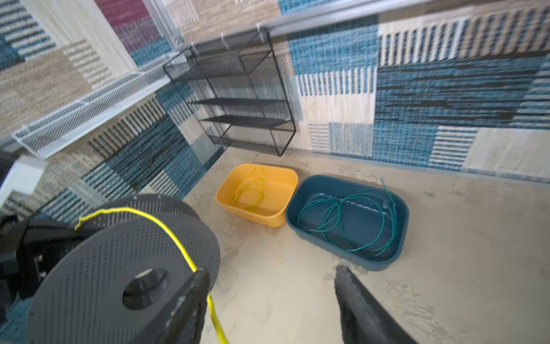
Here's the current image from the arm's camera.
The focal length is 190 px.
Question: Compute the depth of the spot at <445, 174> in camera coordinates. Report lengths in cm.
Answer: 48.9 centimetres.

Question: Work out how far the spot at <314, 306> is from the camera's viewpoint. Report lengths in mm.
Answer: 384 millimetres or so.

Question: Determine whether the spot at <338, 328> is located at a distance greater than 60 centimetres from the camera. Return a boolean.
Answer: False

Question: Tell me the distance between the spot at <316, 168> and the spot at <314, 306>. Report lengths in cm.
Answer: Estimated: 36.7 centimetres.

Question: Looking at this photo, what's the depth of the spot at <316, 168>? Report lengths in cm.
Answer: The spot at <316, 168> sits about 63.7 centimetres away.

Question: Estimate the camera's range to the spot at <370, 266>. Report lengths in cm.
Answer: About 35.9 centimetres.

